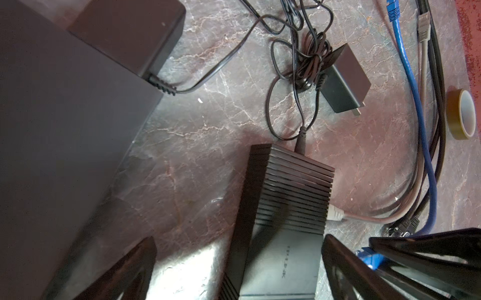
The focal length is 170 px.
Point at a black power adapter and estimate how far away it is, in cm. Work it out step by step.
Position in the image: (343, 83)
Opposite edges: (330, 60), (357, 108)
Apparent size = sqrt((357 - 330)^2 + (108 - 60)^2) = 55 px
Actual size ≈ 5.0 cm
Distance from the camera = focal length * actual size / apparent size = 170 * 5.0 / 55 = 15.5 cm
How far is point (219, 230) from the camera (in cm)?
12.5
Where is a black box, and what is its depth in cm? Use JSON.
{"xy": [130, 33], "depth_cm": 8.6}
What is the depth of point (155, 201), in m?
0.11
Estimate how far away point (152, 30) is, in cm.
9.1
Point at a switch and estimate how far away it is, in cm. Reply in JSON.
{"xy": [283, 221], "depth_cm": 11.9}
